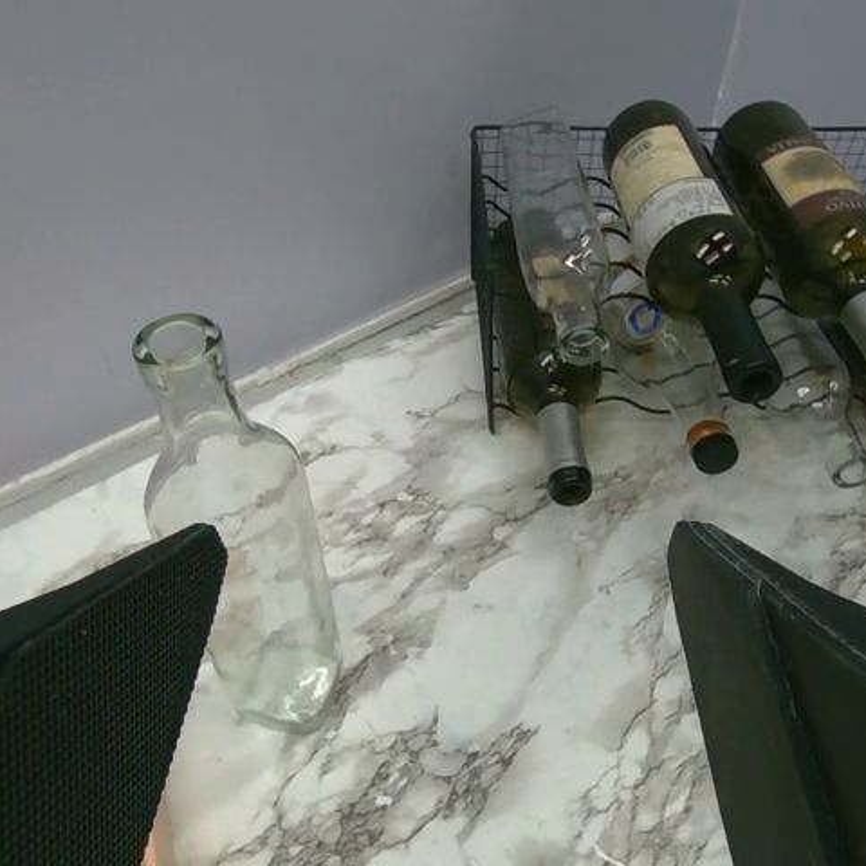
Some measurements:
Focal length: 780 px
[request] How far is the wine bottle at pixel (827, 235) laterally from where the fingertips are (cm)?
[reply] 22.6 centimetres right
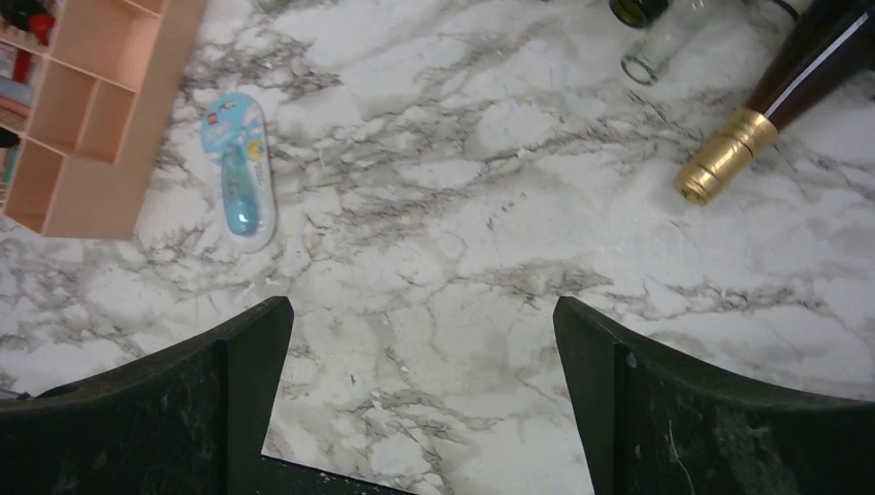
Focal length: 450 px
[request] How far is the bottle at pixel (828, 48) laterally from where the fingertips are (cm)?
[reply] 24.2 centimetres right
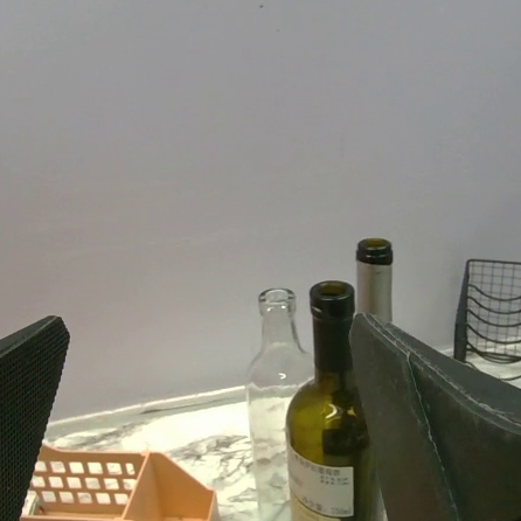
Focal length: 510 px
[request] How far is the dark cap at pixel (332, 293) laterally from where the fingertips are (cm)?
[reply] 7.3 centimetres right
